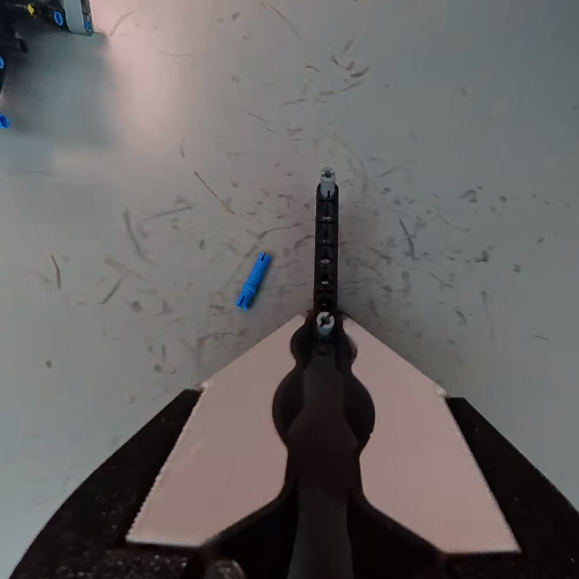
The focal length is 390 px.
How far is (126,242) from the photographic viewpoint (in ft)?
0.569

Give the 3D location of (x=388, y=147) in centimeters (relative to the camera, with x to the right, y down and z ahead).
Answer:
(4.5, -6.0, 18.4)

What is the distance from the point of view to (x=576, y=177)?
0.172 meters

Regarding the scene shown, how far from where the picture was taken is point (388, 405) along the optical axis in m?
0.088

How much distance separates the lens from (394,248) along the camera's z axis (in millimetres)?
165

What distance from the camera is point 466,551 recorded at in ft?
0.178

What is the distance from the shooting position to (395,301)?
6.14 inches

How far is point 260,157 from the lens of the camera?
0.609ft

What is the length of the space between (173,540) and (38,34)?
239 mm

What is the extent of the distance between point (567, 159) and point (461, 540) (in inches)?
7.13

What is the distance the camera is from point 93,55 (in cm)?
21.1

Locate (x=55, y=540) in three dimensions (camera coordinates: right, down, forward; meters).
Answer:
(-0.038, 0.041, 0.061)

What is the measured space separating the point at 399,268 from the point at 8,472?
16.4 centimetres

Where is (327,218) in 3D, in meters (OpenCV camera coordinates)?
(0.014, -0.022, 0.137)

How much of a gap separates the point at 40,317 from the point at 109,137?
0.274 ft

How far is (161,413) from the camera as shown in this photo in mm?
90

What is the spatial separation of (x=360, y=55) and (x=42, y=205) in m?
0.156
